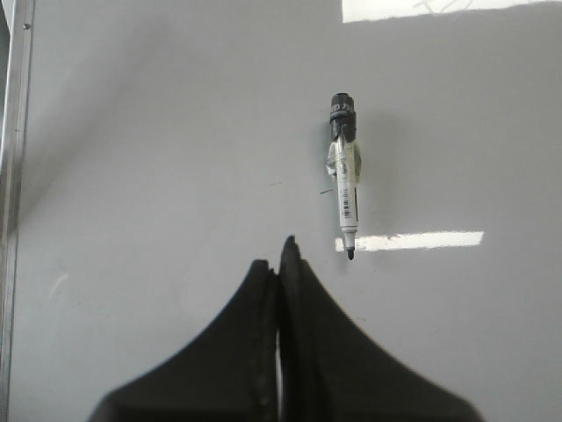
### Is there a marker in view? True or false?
true

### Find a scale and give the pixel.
not found

